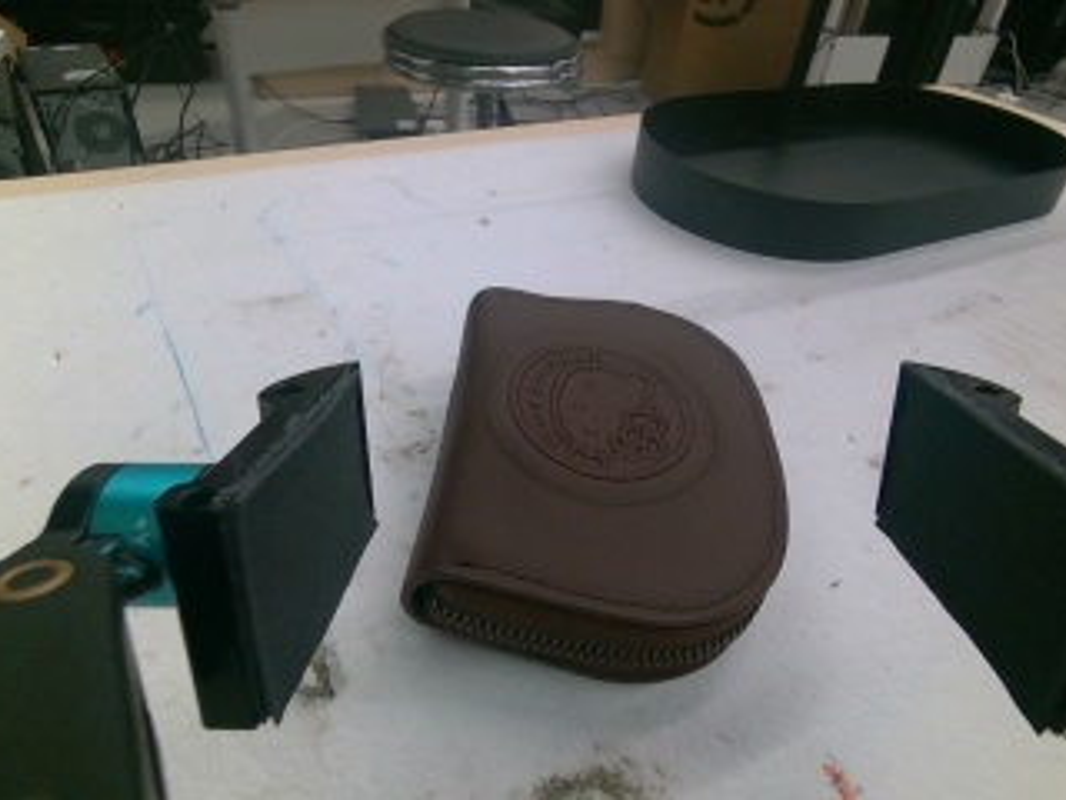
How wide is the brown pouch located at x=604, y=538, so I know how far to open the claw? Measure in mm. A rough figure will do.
83 millimeters
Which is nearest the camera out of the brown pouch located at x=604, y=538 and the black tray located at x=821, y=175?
The brown pouch
